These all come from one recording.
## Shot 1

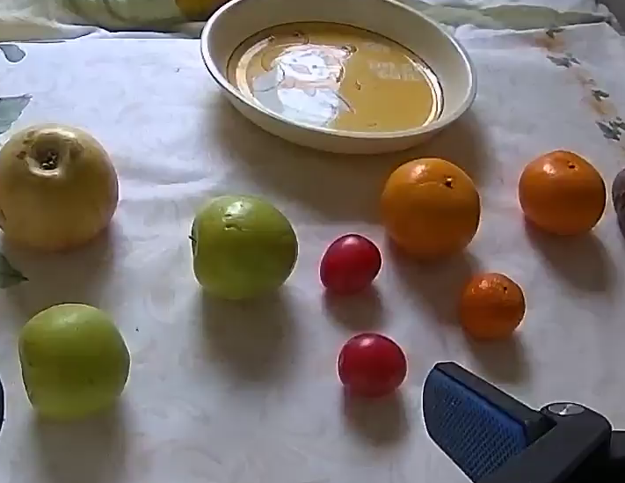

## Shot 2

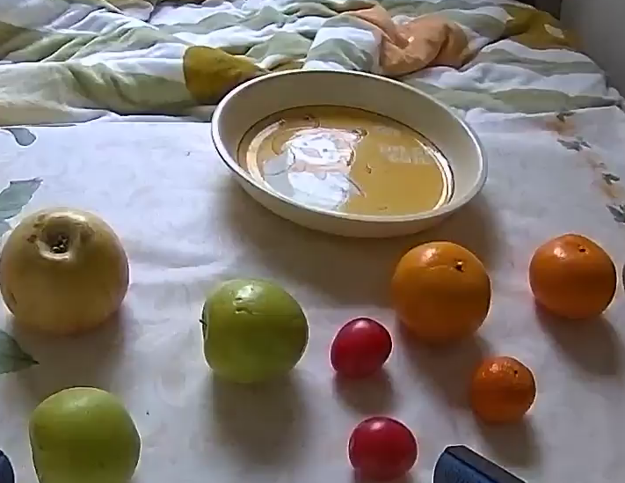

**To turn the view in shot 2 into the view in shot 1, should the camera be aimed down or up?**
down

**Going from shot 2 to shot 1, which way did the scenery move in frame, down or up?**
up

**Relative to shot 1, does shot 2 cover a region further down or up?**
up

